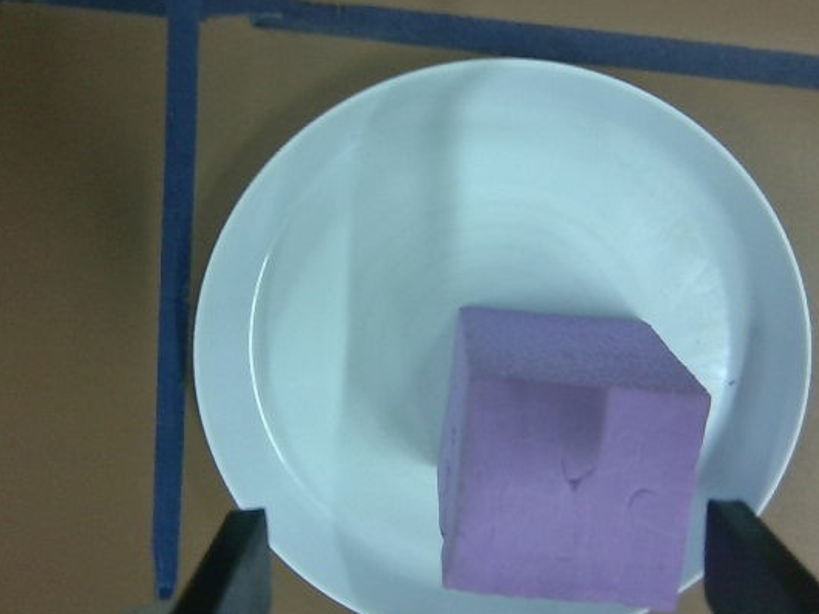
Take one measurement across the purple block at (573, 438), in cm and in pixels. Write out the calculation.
Real size ~ 8.2 cm
Endpoints: (553, 598), (589, 316)
Apparent size = sqrt((589 - 553)**2 + (598 - 316)**2) = 284 px
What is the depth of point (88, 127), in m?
0.227
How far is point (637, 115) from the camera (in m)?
0.211
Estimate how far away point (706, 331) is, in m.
0.228
